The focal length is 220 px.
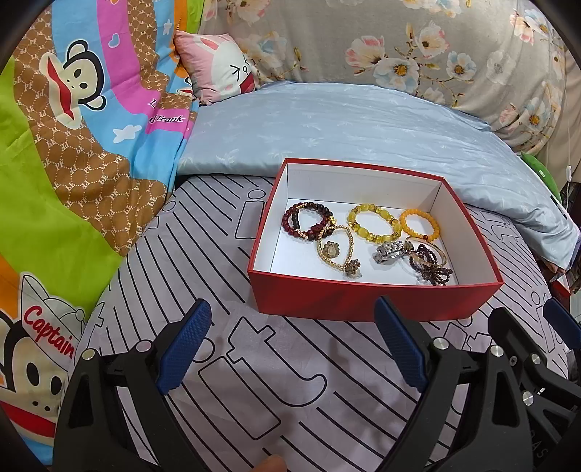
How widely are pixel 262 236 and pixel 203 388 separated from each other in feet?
0.467

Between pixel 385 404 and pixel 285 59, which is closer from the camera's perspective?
pixel 385 404

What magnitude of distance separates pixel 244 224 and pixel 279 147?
0.166 m

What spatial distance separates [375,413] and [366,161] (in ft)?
1.125

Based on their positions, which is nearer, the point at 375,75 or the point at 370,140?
the point at 370,140

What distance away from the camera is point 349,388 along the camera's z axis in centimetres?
14.5

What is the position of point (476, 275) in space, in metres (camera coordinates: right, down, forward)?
(0.198, 0.042, 0.173)

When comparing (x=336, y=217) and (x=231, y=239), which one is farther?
(x=336, y=217)

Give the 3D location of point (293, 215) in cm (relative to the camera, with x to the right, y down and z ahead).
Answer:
(0.4, -2.6, 27.8)

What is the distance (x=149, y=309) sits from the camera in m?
0.191

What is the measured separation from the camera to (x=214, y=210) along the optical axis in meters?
0.305

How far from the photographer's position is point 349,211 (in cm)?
29.8

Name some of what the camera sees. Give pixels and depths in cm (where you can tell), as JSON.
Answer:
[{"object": "light blue quilt", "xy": [345, 127], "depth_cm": 45.4}, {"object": "gold bangle", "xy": [430, 263]}, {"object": "silver watch", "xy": [390, 252], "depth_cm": 22.7}, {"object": "gold chain", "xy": [336, 251]}, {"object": "dark red bead bracelet", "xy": [309, 222]}, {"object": "orange bead bracelet", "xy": [419, 225]}]

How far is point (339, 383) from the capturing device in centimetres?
14.9

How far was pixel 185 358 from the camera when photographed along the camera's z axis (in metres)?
0.072

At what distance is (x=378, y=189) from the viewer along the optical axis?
0.946ft

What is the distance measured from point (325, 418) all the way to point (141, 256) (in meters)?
0.271

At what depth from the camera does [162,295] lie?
20.5 centimetres
